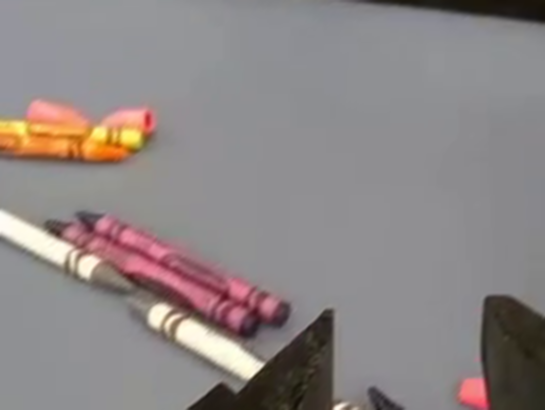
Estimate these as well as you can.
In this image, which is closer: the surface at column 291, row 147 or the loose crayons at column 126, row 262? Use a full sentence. Of the surface at column 291, row 147 and the loose crayons at column 126, row 262, the shallower in depth is the loose crayons at column 126, row 262.
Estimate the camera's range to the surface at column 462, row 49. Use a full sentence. The surface at column 462, row 49 has a depth from the camera of 37.4 centimeters.
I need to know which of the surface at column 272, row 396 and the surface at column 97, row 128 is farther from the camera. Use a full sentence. From the camera's viewpoint, the farther of the surface at column 272, row 396 and the surface at column 97, row 128 is the surface at column 97, row 128.
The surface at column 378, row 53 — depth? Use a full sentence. Seen from the camera, the surface at column 378, row 53 lies at a depth of 36.8 centimeters.
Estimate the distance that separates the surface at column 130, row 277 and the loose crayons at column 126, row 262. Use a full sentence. The surface at column 130, row 277 and the loose crayons at column 126, row 262 are 0.6 centimeters apart.
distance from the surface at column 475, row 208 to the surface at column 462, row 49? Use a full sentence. The vector from the surface at column 475, row 208 to the surface at column 462, row 49 has a length of 13.8 centimeters.
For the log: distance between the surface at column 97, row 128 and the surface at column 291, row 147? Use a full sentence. The distance from the surface at column 97, row 128 to the surface at column 291, row 147 is 8.3 centimeters.
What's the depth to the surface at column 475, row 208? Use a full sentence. The surface at column 475, row 208 appears at a camera distance of 27.1 centimeters.
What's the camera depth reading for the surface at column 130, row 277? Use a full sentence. The surface at column 130, row 277 is at a depth of 23.7 centimeters.
